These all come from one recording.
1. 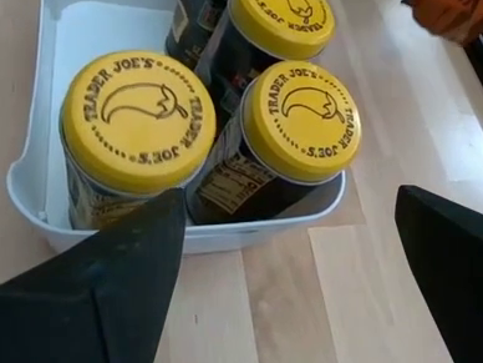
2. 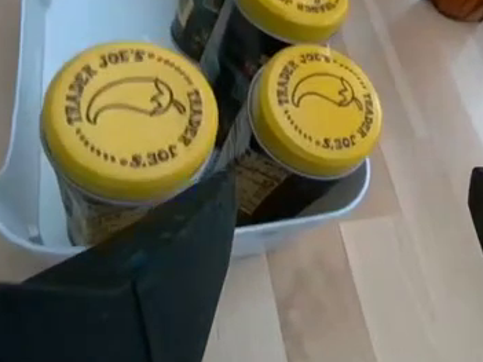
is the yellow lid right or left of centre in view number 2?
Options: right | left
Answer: left
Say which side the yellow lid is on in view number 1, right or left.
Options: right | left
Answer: left
